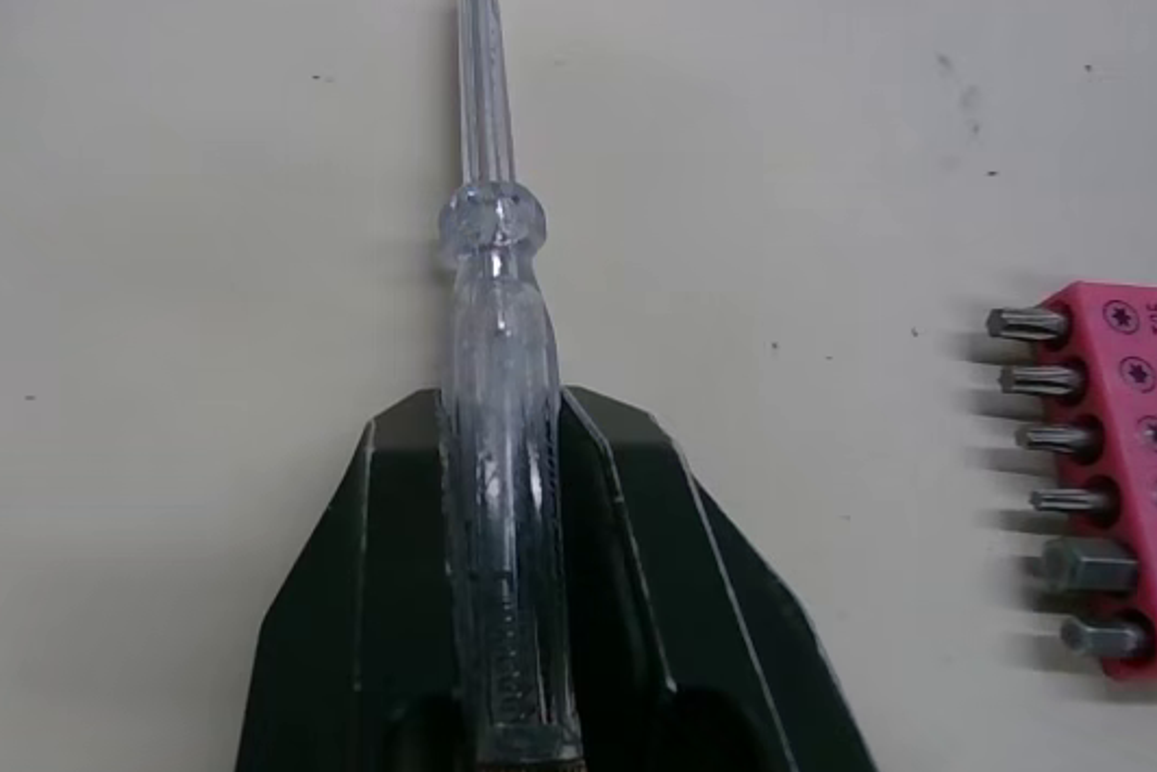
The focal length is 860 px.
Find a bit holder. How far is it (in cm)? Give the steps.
Pixel: (1110, 335)
Opposite edges: (1084, 283), (1084, 653)
Size in pixels = 653 − 283 = 370 px
True size ≈ 4.7 cm
Distance from the camera = focal length × true size ÷ size in pixels = 860 × 4.7 ÷ 370 = 10.9 cm
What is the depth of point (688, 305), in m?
0.115
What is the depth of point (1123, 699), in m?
0.099
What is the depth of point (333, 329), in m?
0.110
